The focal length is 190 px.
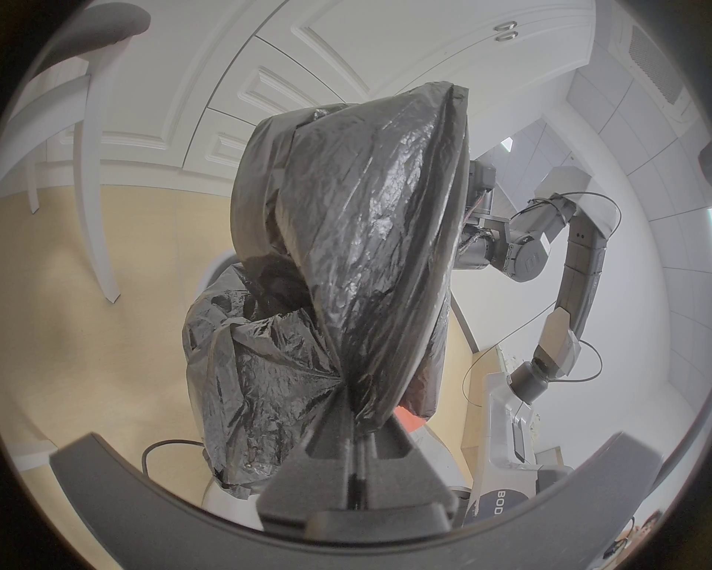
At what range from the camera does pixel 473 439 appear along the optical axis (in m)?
0.893

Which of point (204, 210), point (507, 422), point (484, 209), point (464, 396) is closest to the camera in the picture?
point (484, 209)

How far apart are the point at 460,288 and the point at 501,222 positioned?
2257 mm

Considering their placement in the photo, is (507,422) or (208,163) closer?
(507,422)

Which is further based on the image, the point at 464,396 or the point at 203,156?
the point at 464,396

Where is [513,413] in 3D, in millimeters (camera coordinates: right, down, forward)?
(318, 256, 271)

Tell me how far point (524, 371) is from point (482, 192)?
39.6cm

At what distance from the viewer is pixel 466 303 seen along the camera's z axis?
2142 mm

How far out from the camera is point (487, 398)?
315 millimetres

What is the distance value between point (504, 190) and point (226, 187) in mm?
6690

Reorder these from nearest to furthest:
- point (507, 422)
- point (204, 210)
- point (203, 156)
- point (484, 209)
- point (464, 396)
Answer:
point (484, 209) < point (507, 422) < point (203, 156) < point (204, 210) < point (464, 396)

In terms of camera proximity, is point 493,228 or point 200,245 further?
point 200,245

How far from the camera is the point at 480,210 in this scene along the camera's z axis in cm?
18.0

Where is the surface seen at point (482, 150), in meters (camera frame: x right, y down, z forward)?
(1.499, -1.600, 1.722)

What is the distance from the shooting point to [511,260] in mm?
179

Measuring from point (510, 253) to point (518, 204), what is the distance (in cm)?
637.3

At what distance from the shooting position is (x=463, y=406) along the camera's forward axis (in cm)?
121.3

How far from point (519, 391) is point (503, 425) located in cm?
10.3

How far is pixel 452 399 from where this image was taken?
1.131 meters

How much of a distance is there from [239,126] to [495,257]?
23.35 inches

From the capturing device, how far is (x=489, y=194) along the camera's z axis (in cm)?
16.7

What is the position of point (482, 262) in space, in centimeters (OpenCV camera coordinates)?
(15.7, -2.9, 21.1)

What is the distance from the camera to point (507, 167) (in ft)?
11.815
